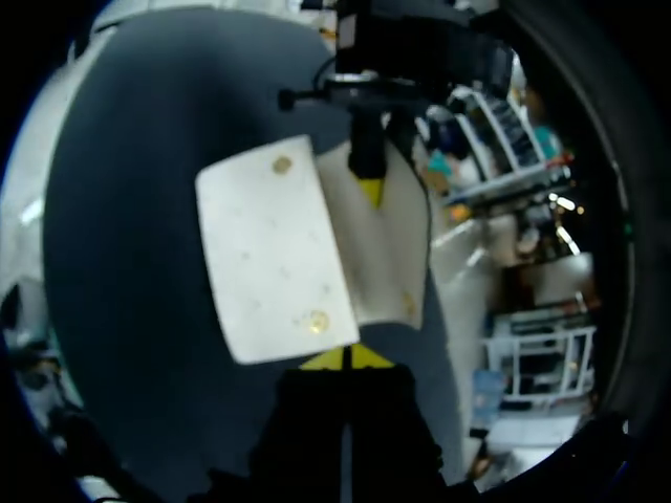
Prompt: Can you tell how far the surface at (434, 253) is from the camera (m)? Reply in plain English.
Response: Around 2.32 metres.

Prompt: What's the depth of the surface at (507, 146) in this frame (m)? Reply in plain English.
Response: Around 1.70 metres.

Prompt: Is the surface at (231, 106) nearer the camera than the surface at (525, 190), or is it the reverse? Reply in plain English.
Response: That's the surface at (231, 106).

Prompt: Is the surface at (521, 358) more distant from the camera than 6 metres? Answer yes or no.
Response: no

